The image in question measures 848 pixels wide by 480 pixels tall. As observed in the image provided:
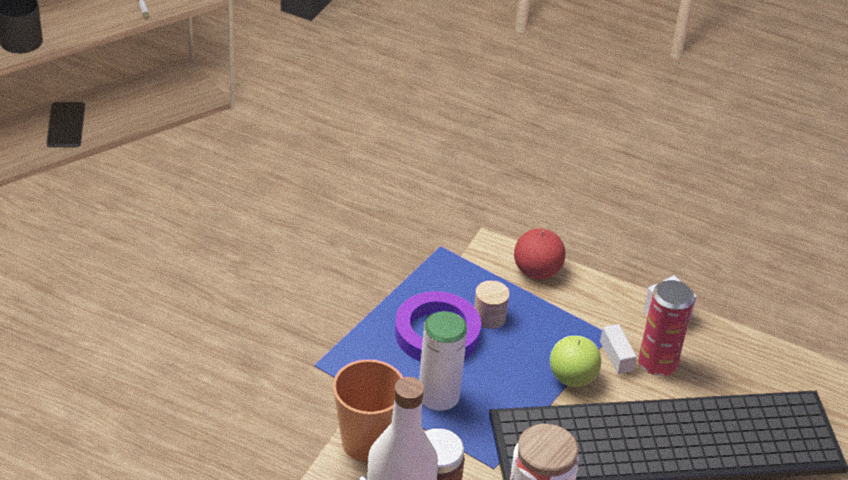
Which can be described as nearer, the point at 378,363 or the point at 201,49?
the point at 378,363

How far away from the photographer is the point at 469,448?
2.005 metres

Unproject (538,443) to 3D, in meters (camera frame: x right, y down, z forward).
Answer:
(0.130, 0.232, 1.832)

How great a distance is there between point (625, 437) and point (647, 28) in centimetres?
210.6

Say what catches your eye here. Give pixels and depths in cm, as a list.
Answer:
- cup (366, 395): 199.6 cm
- block (618, 349): 210.6 cm

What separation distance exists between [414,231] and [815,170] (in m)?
0.932

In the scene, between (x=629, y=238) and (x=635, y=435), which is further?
(x=629, y=238)

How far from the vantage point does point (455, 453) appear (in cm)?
183.8

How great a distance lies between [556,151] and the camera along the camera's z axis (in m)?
3.578

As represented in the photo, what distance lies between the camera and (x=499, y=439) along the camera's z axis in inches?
78.78

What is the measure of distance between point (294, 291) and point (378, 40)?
34.55 inches

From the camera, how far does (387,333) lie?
2.143m

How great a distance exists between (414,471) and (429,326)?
11.33 inches

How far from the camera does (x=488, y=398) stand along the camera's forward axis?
6.787 ft

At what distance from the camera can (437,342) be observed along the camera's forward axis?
1960mm

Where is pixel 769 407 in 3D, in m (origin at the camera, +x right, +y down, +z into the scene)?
(0.444, 0.215, 2.065)

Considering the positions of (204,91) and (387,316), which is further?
(204,91)

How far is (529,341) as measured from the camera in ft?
7.048
